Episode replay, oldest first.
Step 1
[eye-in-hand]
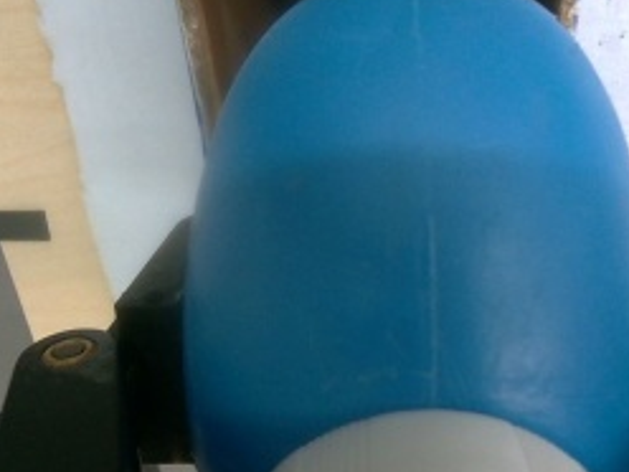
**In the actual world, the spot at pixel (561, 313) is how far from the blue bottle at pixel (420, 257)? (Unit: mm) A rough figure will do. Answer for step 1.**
18 millimeters

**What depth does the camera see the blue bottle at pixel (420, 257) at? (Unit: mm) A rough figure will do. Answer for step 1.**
64 millimeters

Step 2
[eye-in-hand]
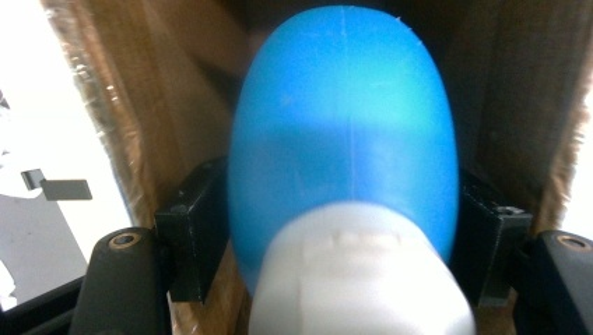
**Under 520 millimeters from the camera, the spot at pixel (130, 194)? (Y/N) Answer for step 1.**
Y

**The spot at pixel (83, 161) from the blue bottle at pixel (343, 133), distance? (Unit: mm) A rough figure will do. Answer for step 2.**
280 millimeters

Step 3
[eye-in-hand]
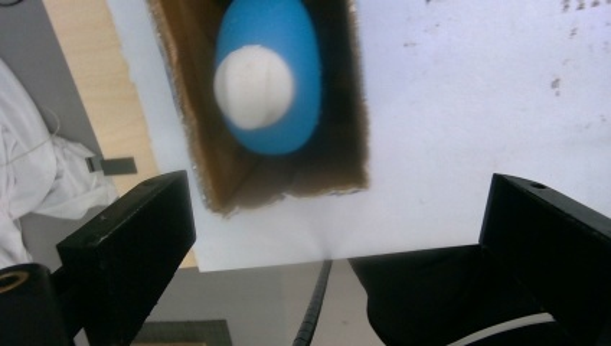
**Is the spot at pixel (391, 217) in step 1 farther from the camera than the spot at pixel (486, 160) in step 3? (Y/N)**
N

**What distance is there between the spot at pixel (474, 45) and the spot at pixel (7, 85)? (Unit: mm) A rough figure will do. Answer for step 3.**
1369 millimeters

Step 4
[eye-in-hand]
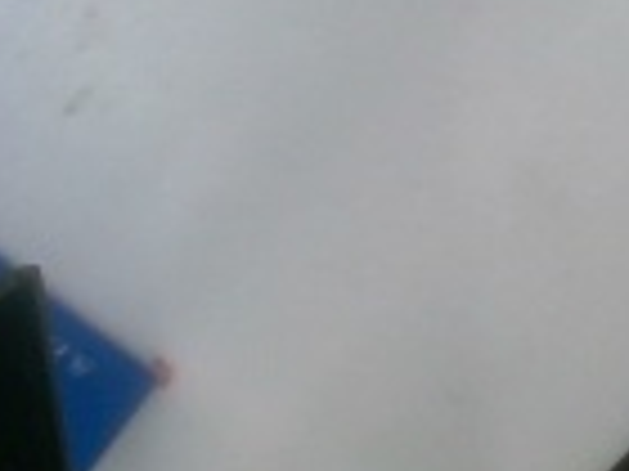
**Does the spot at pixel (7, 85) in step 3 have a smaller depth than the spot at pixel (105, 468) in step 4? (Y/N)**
N

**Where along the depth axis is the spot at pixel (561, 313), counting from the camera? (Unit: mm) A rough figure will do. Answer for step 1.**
64 millimeters

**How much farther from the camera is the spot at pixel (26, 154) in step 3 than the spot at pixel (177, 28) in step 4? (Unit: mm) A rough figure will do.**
705 millimeters

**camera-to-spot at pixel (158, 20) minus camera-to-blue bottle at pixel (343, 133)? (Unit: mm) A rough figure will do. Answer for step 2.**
23 millimeters

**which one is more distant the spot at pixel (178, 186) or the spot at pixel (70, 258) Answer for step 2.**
The spot at pixel (70, 258)

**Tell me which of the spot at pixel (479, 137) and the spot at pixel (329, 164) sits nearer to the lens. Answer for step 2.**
The spot at pixel (329, 164)

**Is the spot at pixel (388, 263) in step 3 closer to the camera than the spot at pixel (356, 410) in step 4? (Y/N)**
N

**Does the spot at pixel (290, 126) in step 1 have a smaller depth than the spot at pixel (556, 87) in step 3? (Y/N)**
Y

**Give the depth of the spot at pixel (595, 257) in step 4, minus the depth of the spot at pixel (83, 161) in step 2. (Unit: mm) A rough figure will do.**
59 millimeters

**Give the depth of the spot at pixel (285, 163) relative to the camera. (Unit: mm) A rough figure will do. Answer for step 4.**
327 millimeters

